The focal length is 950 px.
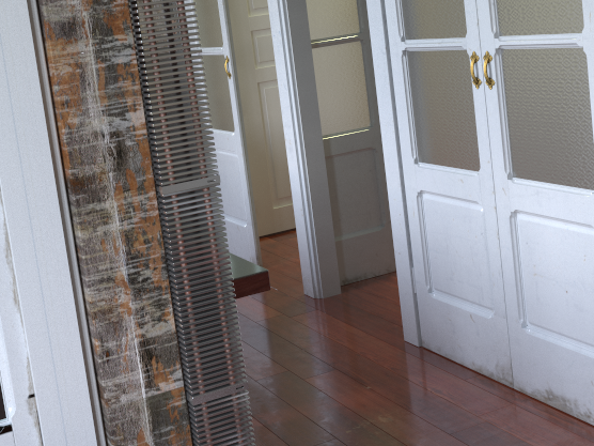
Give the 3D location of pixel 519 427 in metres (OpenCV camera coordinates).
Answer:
(0.68, 0.62, 3.07)

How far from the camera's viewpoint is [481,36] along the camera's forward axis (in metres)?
3.05

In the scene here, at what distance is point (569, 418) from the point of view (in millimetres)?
3093

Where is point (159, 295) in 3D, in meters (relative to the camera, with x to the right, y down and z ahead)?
(-0.25, 0.13, 1.72)

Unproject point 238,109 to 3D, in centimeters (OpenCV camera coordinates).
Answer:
(-30, -58, 483)

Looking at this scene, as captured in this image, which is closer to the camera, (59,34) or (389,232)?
(59,34)

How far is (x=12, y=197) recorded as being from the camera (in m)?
1.58

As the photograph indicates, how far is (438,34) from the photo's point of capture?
10.7ft

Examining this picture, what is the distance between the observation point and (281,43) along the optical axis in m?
4.21

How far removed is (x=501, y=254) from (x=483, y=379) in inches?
19.3

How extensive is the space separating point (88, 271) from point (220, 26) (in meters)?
3.35

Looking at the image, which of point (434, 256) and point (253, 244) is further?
point (253, 244)

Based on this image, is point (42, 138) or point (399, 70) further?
point (399, 70)

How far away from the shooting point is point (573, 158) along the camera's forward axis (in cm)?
285

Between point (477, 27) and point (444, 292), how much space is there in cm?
102

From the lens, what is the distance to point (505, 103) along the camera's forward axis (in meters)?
3.04

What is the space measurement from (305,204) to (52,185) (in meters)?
2.82

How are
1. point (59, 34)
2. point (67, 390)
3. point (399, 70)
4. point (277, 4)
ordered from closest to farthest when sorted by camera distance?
point (59, 34), point (67, 390), point (399, 70), point (277, 4)

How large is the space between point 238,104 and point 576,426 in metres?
2.45

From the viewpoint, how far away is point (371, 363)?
3.68m

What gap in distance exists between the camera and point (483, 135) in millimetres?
3153

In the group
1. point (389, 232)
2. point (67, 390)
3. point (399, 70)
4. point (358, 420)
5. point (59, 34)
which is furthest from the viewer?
point (389, 232)

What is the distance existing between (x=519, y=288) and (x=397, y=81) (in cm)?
86
